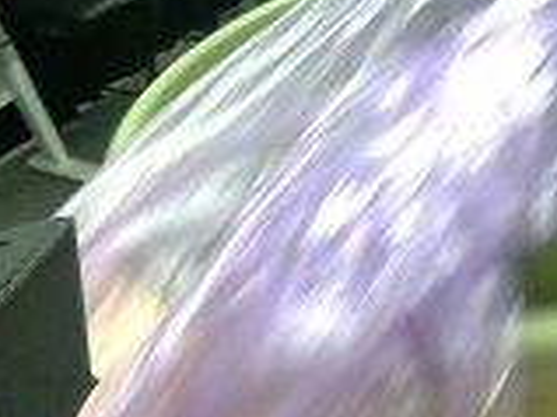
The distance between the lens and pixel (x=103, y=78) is 2.42 meters.
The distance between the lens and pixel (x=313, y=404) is 0.08 meters.
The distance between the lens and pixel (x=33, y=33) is 2.16 meters.
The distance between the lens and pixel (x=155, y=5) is 2.02 meters.
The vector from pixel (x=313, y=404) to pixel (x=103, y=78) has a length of 2.43 meters.
